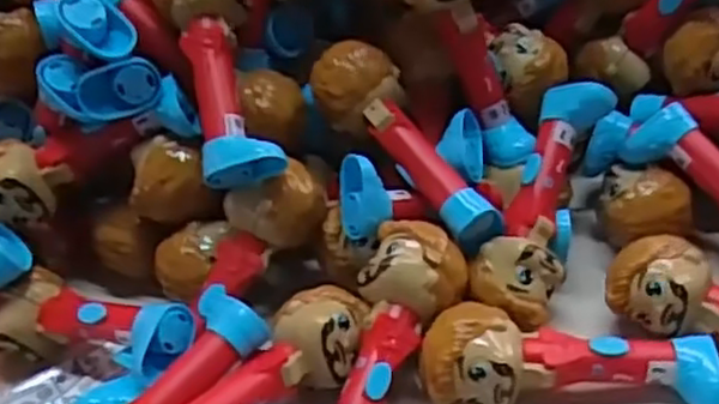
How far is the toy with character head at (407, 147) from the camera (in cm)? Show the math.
Opposite edges: (329, 47), (474, 251)
Real span ≈ 12.1 cm
Span in pixels = √((474 - 329)² + (251 - 47)²) = 250 px
Focal length ≈ 880 px
Depth = focal length × real span / span in pixels = 880 × 12.1 / 250 = 42.6 cm
